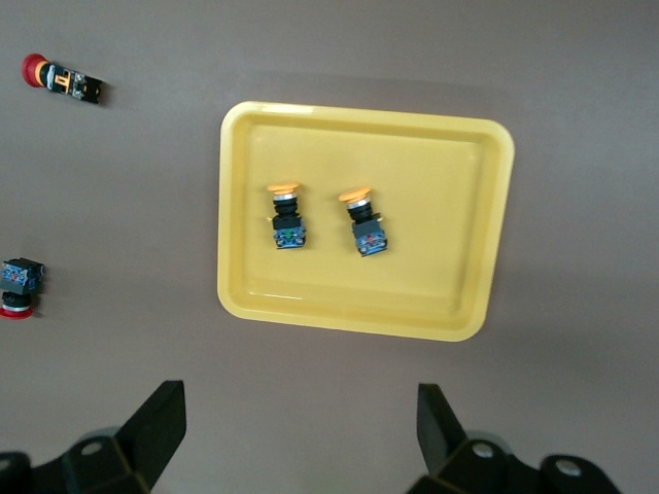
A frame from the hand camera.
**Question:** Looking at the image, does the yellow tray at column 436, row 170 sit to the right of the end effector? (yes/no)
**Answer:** yes

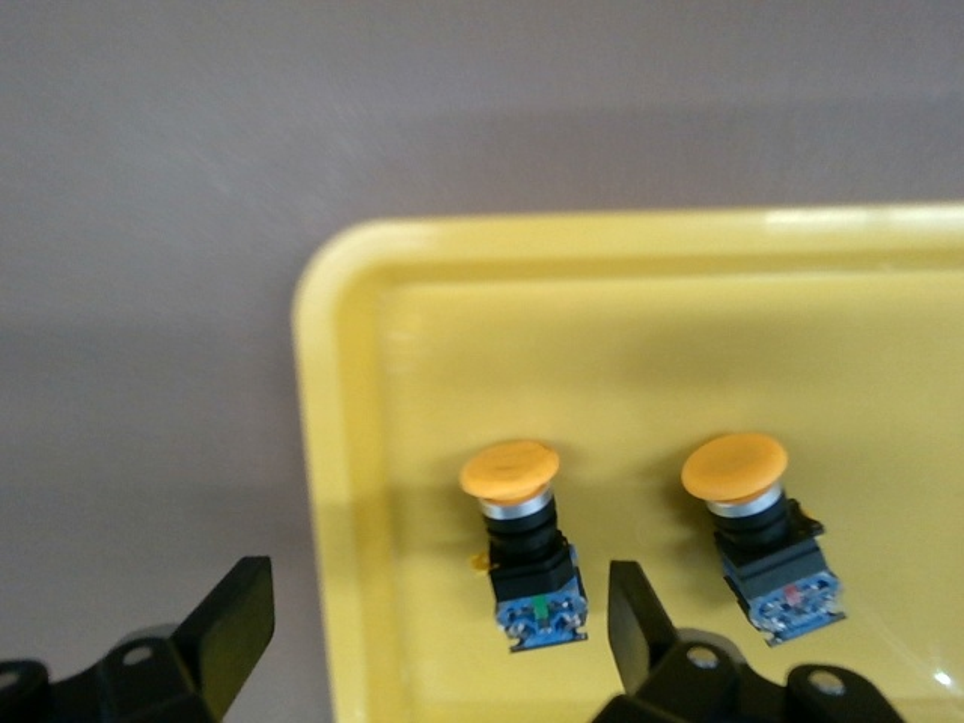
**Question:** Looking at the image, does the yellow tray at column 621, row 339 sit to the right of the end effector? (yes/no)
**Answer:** yes

